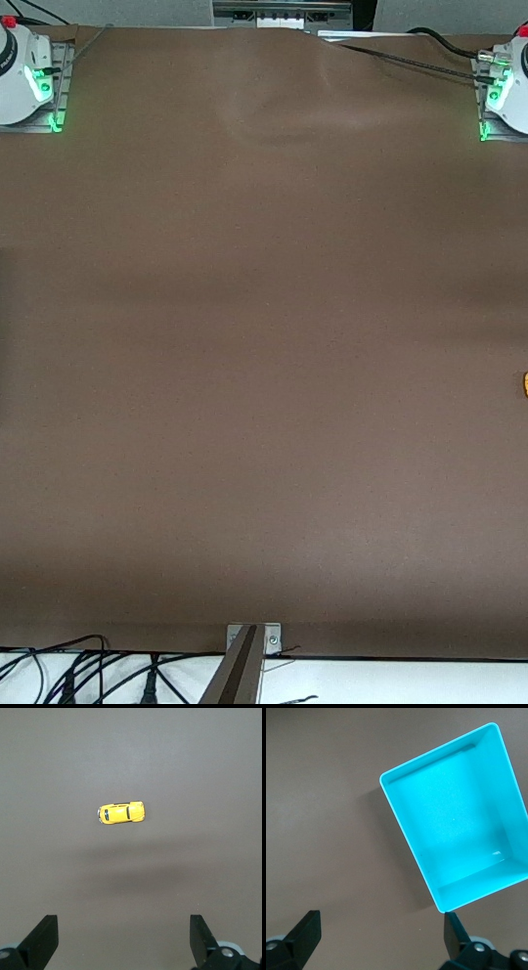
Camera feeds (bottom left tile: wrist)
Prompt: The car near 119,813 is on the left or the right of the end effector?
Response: left

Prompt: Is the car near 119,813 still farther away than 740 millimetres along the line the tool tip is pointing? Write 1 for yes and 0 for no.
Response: 0

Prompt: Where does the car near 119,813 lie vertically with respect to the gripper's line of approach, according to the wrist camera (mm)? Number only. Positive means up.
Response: 79

